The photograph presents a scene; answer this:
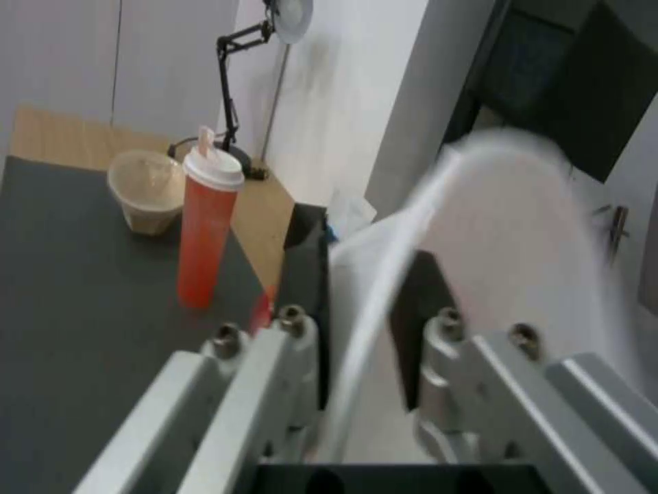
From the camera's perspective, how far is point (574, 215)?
0.587 ft

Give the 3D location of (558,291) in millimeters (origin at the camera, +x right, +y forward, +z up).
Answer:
(131, 189, -19)

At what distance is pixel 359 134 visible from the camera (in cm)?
85.9

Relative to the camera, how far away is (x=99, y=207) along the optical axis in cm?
65.6

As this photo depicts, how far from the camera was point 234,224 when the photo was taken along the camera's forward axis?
81.6 centimetres

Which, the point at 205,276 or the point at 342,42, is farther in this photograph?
the point at 342,42

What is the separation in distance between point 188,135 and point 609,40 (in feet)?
4.731

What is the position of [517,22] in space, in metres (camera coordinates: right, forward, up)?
(0.309, 0.545, 0.278)

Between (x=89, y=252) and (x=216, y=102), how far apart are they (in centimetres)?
102.8

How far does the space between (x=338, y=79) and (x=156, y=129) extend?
2.844 ft

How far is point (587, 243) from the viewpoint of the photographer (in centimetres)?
18.4

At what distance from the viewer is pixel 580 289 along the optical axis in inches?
7.38

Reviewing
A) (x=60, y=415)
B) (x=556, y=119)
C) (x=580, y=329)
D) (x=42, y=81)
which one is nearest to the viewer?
(x=580, y=329)

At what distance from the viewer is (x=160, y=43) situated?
1.262m

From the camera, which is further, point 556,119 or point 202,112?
point 202,112

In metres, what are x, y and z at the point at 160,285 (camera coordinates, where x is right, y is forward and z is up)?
(-0.292, 0.570, -0.049)

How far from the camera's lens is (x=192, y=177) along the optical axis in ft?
1.548

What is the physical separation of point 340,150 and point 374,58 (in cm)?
19.5

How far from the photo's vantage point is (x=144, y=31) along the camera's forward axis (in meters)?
1.220

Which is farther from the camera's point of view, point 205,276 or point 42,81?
point 42,81

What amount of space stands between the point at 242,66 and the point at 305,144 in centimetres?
50.3

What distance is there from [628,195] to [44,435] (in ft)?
8.790

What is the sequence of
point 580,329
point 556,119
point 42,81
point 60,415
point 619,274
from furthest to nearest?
1. point 619,274
2. point 42,81
3. point 556,119
4. point 60,415
5. point 580,329
